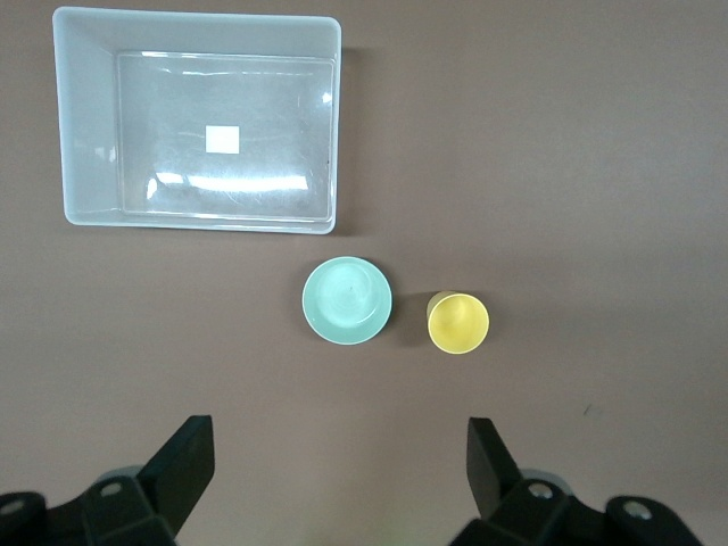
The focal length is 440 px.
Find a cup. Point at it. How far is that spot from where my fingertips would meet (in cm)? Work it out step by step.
Where the fingertips would meet: at (339, 444), depth ≈ 16.4 cm
Cup: at (458, 321), depth ≈ 58.2 cm
Ahead = object depth − fingertip depth = 58.2 − 16.4 = 41.8 cm
Right of the fingertips ≈ 13.1 cm
Down from the fingertips ≈ -0.5 cm
Straight-line distance = √(ahead² + right² + down²) = √(41.8² + 13.1² + (-0.5)²) = 43.8 cm
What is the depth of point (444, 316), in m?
0.582
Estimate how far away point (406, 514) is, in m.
0.674
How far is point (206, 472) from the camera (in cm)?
14.7
